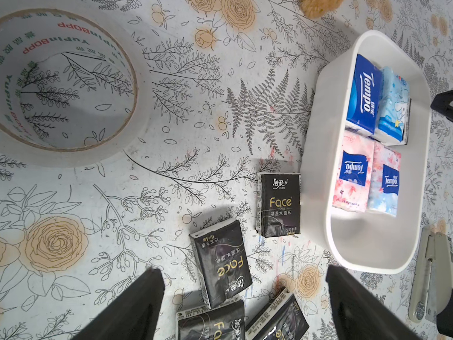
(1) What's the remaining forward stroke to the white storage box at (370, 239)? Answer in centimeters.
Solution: 14.7 cm
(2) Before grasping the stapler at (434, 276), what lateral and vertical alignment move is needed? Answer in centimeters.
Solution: right: 33.6 cm; down: 23.5 cm
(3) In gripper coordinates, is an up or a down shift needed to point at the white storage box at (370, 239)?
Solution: down
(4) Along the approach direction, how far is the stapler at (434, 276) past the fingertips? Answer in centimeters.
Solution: 16.6 cm
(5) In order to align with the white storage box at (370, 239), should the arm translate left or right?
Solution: right
